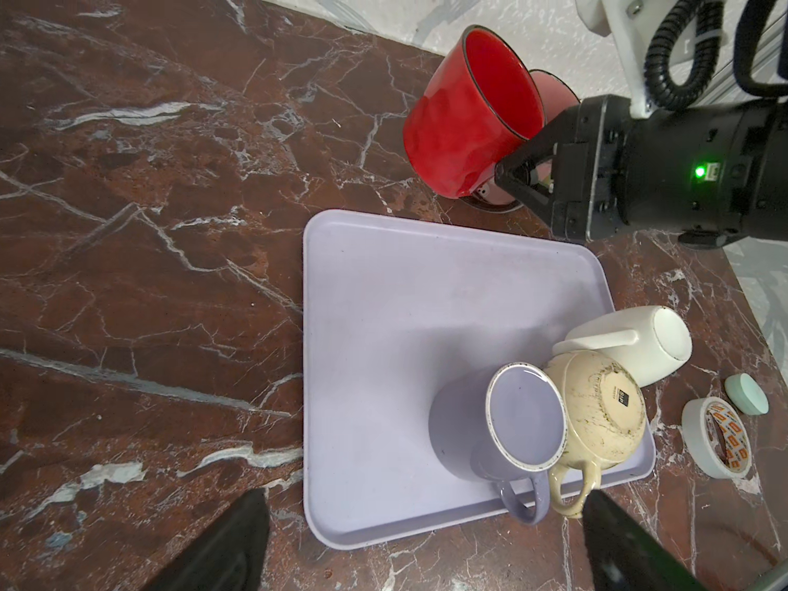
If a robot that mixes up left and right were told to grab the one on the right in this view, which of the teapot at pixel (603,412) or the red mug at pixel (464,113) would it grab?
the red mug
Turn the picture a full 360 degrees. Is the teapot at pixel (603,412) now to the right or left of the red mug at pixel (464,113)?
right
